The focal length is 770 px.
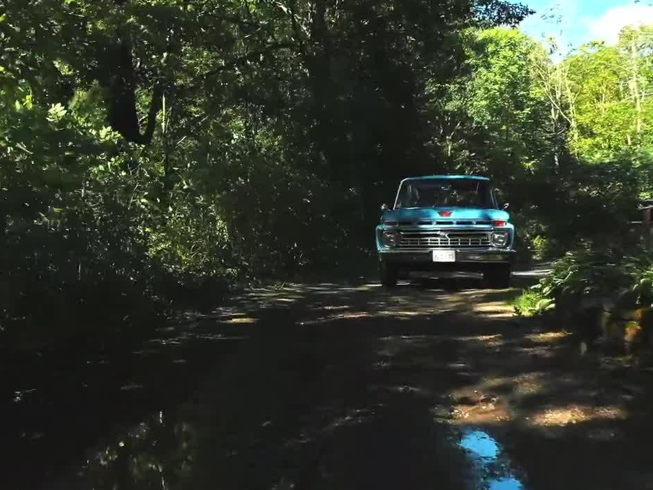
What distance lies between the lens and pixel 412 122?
24.3m

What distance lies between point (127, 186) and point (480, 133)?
2694 cm

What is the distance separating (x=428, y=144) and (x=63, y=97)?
1504 cm

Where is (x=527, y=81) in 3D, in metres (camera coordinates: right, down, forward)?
(12.89, -10.52, 49.34)

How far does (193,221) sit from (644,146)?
23244mm

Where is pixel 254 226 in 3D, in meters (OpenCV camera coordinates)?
(-1.43, -0.37, 15.55)

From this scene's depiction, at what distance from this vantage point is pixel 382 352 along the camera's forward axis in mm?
7767

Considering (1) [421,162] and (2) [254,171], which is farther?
(1) [421,162]

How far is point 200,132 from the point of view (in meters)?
20.1

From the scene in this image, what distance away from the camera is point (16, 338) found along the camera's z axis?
6.34 meters

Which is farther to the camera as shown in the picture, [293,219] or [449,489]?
[293,219]

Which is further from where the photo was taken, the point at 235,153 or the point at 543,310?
the point at 235,153

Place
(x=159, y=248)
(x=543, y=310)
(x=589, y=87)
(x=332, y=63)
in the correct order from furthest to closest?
(x=589, y=87) > (x=332, y=63) > (x=159, y=248) > (x=543, y=310)

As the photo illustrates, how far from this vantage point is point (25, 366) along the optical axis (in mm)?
6677

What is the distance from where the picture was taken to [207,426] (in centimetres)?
543

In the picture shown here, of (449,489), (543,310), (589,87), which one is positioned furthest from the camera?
(589,87)

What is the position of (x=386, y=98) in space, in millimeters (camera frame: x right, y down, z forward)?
(1829, -4476, 23605)

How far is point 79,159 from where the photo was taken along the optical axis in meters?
7.82

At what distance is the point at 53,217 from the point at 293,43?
53.8 feet

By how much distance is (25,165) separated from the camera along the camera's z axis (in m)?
6.71

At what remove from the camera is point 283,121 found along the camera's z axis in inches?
848

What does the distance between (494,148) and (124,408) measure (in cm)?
3271

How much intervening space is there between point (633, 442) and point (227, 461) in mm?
2549
